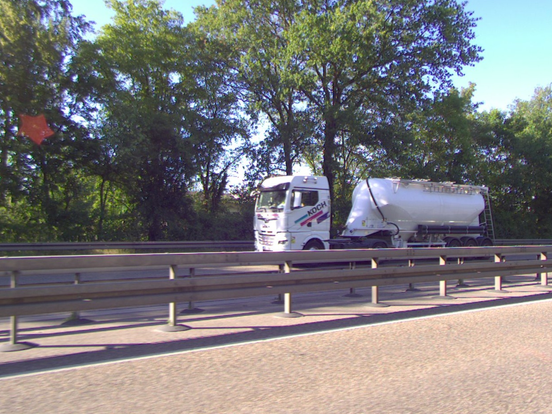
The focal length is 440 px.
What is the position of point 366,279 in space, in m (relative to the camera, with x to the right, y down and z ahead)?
(1.59, 1.24, 7.82)

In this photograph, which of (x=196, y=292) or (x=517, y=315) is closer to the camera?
(x=196, y=292)

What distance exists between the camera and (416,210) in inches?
824

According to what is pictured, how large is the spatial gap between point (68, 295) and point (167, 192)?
720 inches

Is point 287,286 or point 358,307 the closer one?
point 287,286

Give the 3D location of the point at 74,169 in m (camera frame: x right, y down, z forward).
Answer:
(-10.54, -1.89, 22.47)

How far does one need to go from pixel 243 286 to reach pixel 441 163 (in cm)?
3673

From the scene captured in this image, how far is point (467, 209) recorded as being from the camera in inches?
897

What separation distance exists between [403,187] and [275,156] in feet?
32.0

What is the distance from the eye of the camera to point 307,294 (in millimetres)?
10140

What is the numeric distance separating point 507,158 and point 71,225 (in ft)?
119

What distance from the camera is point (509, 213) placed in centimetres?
3988

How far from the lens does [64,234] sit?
2082 cm

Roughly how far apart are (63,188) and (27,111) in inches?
217

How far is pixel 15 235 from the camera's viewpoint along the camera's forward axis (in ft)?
63.1

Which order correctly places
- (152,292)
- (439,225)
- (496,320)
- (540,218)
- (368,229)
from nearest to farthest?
(152,292) → (496,320) → (368,229) → (439,225) → (540,218)

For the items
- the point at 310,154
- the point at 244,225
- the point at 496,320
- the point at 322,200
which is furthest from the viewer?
the point at 310,154

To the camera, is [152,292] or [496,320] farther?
[496,320]

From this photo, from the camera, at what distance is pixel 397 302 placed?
8.26m

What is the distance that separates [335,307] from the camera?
775 cm

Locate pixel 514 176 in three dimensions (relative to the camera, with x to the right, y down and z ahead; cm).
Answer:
(2046, -249, 3891)

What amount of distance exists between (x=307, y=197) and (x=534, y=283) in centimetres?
829

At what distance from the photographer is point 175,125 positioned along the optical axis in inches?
907
